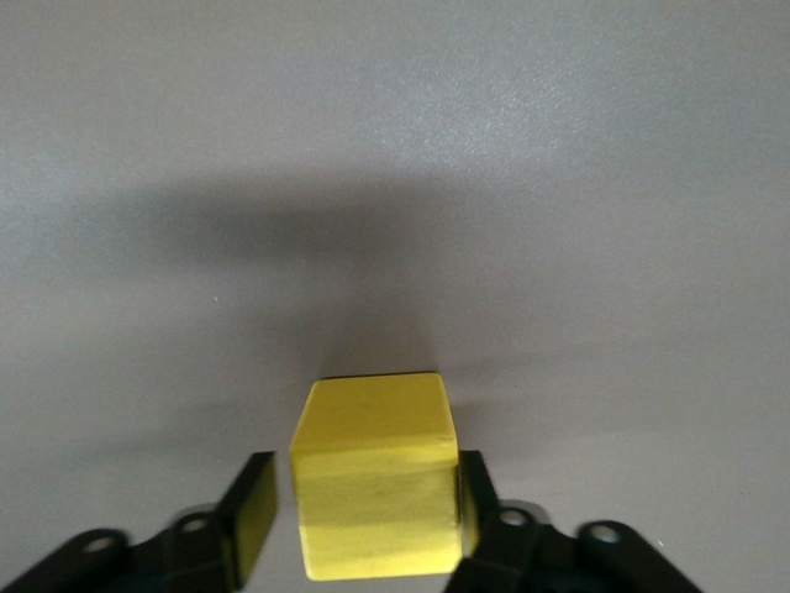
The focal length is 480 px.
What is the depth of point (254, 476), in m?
0.14
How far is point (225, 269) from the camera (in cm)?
17.4
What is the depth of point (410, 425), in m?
0.15
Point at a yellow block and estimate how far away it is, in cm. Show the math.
Location: (374, 447)
Edge pixels: (294, 481), (456, 471)
Apparent size = √((456 - 294)² + (481 - 471)²) = 162 px
Actual size ≈ 4.8 cm
Depth = focal length × actual size / apparent size = 480 × 4.8 / 162 = 14.2 cm
